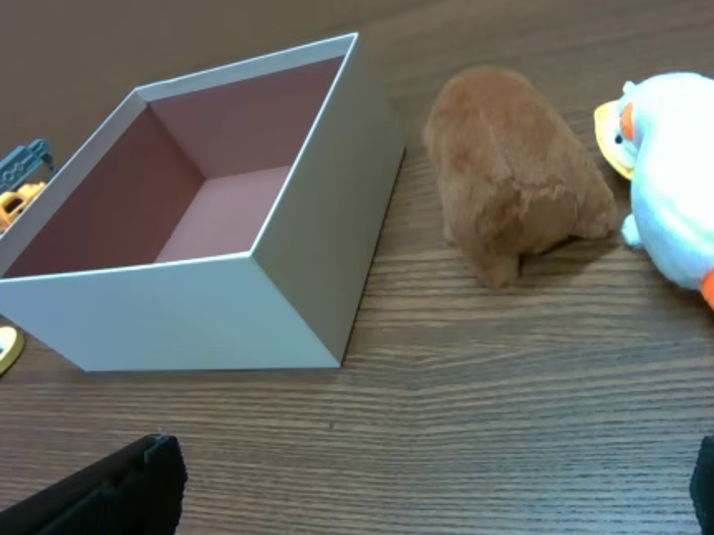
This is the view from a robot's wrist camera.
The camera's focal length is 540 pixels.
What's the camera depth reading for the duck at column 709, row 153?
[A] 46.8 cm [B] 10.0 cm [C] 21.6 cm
C
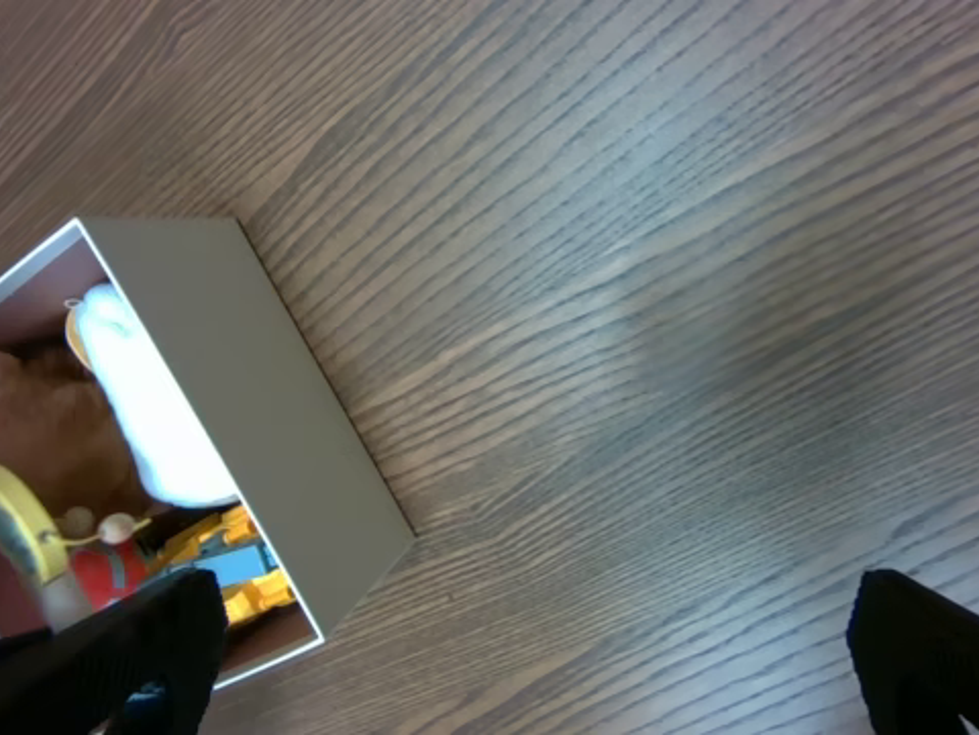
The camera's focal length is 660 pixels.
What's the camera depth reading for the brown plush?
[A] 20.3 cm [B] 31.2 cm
B
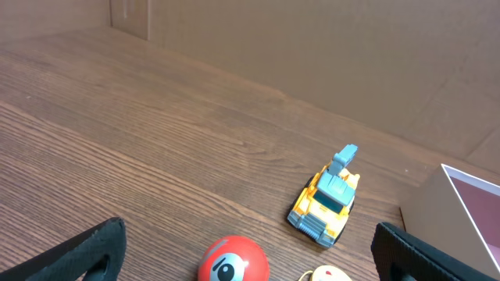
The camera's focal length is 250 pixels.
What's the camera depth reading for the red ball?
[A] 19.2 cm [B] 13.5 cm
A
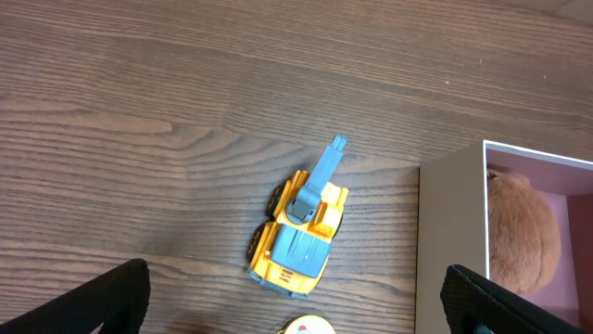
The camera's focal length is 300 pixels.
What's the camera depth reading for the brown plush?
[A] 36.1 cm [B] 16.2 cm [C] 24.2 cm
C
